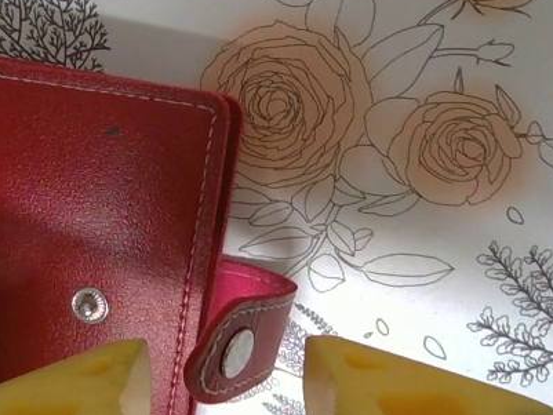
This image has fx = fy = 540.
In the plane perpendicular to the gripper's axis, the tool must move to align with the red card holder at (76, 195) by 1.3 in left and 0.5 in up.
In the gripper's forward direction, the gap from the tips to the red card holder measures 1.4 in.
